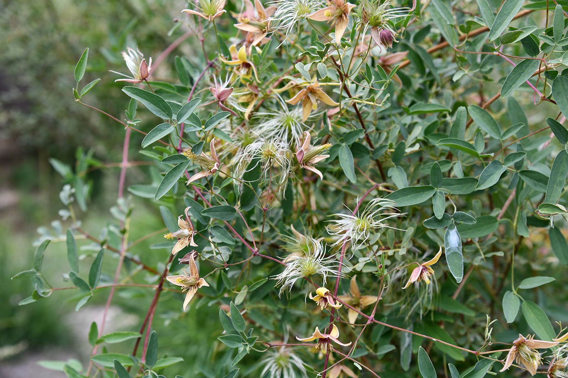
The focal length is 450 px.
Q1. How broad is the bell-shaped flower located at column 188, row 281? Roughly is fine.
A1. 0.03 m

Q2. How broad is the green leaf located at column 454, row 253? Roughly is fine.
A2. 0.01 m

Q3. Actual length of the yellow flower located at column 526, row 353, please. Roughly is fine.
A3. 0.04 m

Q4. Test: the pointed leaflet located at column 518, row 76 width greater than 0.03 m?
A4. no

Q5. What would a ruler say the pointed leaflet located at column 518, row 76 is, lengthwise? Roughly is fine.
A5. 0.04 m

